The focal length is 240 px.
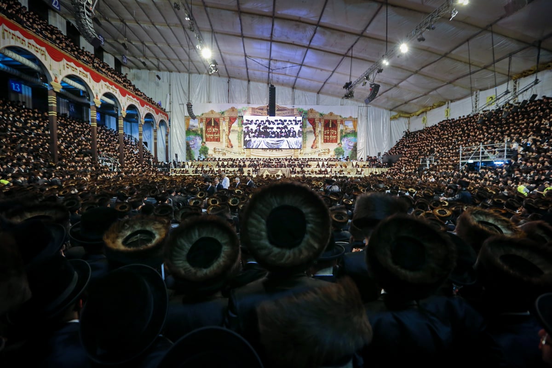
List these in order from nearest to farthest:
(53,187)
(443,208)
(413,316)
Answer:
(413,316)
(443,208)
(53,187)

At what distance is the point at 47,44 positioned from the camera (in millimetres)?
12289

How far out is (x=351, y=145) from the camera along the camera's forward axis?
29.2 metres

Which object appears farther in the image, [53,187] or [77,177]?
[77,177]

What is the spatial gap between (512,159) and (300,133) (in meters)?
18.7

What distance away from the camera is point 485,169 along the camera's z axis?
14930 millimetres

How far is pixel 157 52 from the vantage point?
2284 centimetres

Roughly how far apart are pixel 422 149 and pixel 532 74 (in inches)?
371

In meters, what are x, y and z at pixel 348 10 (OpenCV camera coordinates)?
(3.74, -8.93, 12.23)

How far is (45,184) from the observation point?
8203 mm

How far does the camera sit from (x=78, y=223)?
2852 mm

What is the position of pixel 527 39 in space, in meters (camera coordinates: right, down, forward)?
(13.25, -7.60, 12.50)

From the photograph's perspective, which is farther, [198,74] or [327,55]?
[198,74]

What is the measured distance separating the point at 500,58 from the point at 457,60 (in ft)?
7.00

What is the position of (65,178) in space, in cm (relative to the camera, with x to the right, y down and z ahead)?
(-1008, -25, 1136)

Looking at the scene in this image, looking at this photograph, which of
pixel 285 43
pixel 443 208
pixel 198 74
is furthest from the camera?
pixel 198 74

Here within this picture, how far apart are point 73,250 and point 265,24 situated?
54.8ft

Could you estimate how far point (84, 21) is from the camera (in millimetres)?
9953

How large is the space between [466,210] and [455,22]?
1423 centimetres

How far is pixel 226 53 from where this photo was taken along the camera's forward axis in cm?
2078

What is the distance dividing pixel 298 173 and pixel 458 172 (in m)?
12.3

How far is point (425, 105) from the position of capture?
80.8 ft

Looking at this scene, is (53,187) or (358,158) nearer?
(53,187)
